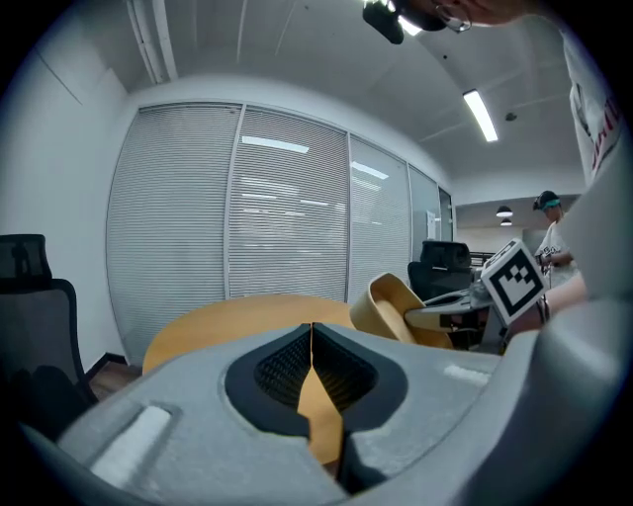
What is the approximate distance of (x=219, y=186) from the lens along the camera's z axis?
0.954 m

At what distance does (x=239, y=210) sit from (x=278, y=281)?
0.636m

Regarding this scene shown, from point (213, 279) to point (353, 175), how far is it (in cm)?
161.7

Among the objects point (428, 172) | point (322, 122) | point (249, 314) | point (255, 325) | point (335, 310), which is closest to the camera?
point (255, 325)

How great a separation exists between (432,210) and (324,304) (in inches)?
103.63

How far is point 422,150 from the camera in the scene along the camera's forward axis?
2.116 metres

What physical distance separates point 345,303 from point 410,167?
2328 millimetres

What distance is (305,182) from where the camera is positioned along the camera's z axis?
1.242 m

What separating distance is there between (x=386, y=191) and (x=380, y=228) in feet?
1.645

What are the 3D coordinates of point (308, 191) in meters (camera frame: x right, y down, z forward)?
(-0.069, -0.534, 1.260)

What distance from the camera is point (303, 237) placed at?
1.257 metres

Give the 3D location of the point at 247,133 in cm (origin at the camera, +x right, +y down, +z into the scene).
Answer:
(-57.8, -100.1, 100.5)

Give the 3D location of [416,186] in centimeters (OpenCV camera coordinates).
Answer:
(158.7, -103.0, 197.4)

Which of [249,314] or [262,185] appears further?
[262,185]

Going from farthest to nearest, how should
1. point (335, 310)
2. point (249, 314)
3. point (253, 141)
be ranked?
1. point (253, 141)
2. point (335, 310)
3. point (249, 314)

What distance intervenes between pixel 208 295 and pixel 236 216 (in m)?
0.627

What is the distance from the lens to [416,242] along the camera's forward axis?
1.981 meters

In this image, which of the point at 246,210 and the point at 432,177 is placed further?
the point at 432,177

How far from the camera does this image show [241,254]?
1.053m

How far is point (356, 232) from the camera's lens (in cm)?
148.9

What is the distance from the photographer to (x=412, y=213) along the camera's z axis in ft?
6.300

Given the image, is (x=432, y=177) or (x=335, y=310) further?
(x=432, y=177)

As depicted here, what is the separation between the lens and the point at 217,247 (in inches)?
38.28
